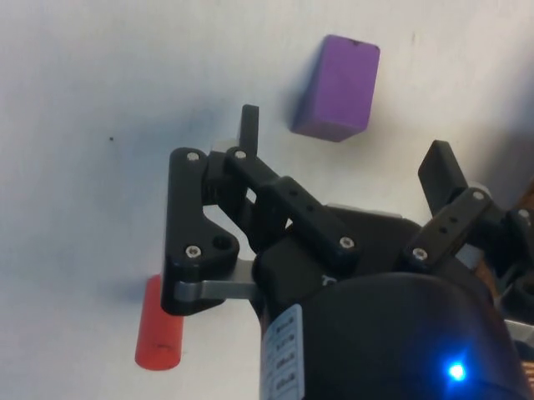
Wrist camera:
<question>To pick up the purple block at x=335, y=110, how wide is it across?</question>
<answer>Approximately 31 millimeters</answer>
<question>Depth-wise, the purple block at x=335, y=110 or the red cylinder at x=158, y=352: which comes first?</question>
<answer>The purple block</answer>
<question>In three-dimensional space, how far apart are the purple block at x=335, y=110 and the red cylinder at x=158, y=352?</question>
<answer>Approximately 188 millimeters</answer>
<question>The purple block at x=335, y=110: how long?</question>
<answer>Approximately 54 millimeters</answer>
